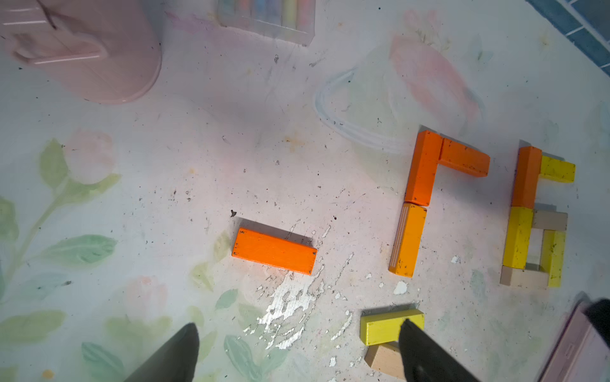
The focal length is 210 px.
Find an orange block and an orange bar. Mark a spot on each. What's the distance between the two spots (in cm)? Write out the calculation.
Orange block: pixel (257, 247), depth ~ 22.3 cm
Orange bar: pixel (460, 158), depth ~ 29.2 cm
Offset in the image plane ~ 28.4 cm
Depth offset = 29.2 - 22.3 = 6.9 cm
Distance = sqrt(offset in the image plane**2 + depth offset**2) = sqrt(28.4**2 + 6.9**2) = 29.2 cm
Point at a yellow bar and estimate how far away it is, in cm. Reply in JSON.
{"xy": [380, 327], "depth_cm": 26.8}
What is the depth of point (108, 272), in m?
0.200
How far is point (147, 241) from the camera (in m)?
0.208
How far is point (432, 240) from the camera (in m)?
0.302
